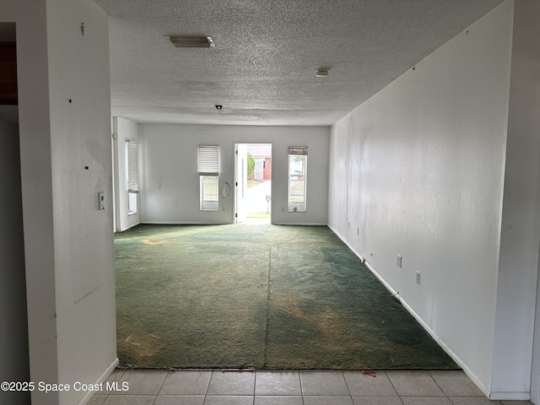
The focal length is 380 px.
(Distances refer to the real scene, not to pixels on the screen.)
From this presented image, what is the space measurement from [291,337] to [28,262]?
6.22 feet

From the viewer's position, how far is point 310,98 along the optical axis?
4.99 meters

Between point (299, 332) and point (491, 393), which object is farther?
point (299, 332)

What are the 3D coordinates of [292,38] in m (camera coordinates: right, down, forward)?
(0.16, -1.18, 2.70)

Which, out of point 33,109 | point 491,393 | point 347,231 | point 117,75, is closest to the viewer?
point 33,109

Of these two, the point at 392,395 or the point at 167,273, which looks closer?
the point at 392,395

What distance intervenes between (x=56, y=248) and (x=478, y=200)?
2.38m

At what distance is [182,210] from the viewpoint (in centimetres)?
859

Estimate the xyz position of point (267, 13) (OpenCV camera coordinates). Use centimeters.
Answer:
(-1, -114, 226)

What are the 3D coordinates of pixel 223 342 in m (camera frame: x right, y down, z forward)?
(-0.35, 1.05, 2.80)

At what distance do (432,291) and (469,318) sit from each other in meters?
0.57

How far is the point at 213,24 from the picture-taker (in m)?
2.45

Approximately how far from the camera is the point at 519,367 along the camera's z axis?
214 centimetres

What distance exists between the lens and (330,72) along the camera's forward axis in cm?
367

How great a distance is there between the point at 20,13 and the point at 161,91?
3041mm

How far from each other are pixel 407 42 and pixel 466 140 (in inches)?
34.5

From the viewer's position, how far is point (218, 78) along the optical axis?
3920 millimetres

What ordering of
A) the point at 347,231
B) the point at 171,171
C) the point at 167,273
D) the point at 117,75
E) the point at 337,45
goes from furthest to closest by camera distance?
the point at 171,171 > the point at 347,231 > the point at 167,273 > the point at 117,75 > the point at 337,45

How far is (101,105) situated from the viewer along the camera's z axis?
2312 millimetres

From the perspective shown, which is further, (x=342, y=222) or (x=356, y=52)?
(x=342, y=222)

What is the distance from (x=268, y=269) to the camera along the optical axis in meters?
4.84

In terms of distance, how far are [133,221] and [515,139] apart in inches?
296

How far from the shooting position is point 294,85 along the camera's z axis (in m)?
4.23
